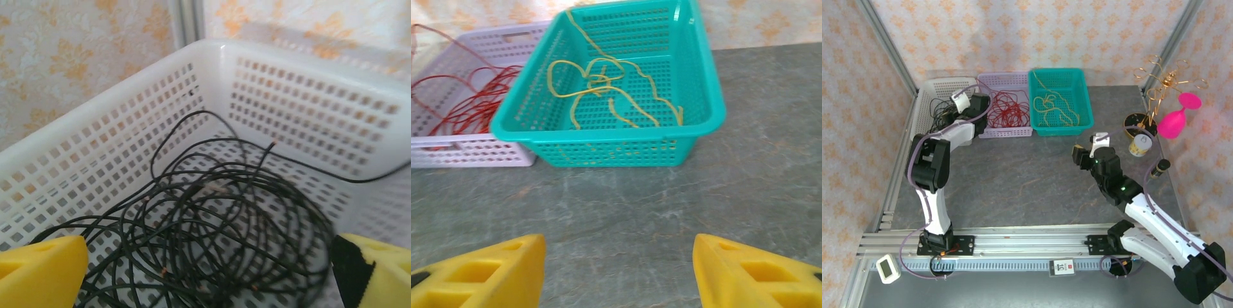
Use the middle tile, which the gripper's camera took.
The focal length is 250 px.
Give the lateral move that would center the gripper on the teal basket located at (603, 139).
1.6 centimetres left
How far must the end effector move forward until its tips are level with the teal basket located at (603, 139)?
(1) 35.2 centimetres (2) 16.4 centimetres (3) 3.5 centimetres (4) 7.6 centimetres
(2)
